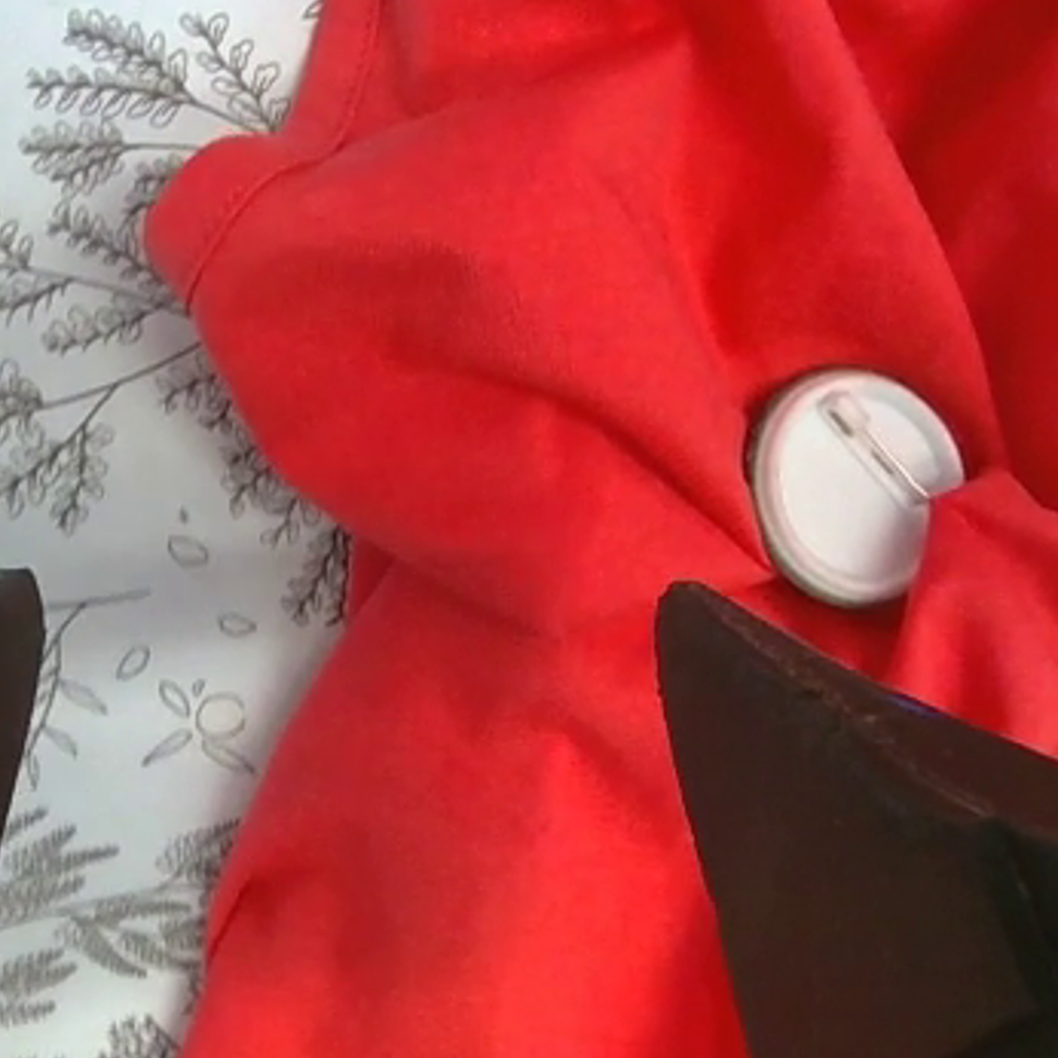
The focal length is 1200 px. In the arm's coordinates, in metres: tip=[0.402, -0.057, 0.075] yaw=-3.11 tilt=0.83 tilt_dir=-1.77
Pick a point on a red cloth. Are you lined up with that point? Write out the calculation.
Red cloth: pixel (762, 50)
Where the gripper would land if lowered straight down: (269, 545)
Error right in the picture: about 0.072 m
Error up in the picture: about 0.079 m
Picture right, in the arm's axes = (cos(yaw), sin(yaw)) = (cos(-3.11), sin(-3.11)) = (-1.000, -0.032)
Picture up, in the arm's axes = (-sin(yaw), cos(yaw)) = (0.032, -1.000)
Move = error right * picture right + error up * picture up = 0.072 * (-1.000, -0.032) + 0.079 * (0.032, -1.000) = (-0.069, -0.081) m
Target = tip + move = (0.402, -0.057) + (-0.069, -0.081) = (0.333, -0.138) m
Length of the move = sqrt((-0.069)^2 + (-0.081)^2) = 0.106 m
Lined up (within 0.02 m)? 0.106 >= 0.02, so no
